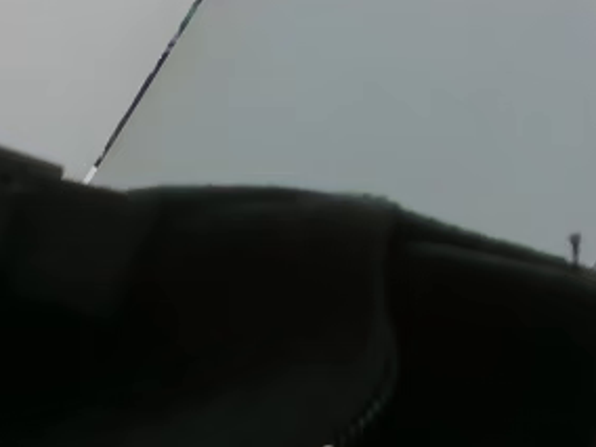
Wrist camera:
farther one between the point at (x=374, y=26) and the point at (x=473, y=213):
the point at (x=374, y=26)
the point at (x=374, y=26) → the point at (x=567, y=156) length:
0.189 metres
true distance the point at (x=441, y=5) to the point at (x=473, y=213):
0.166 metres
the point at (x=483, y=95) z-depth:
0.777 metres
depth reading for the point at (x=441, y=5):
0.831 metres
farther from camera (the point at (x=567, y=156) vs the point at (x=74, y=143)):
the point at (x=74, y=143)
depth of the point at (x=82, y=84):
0.905 metres
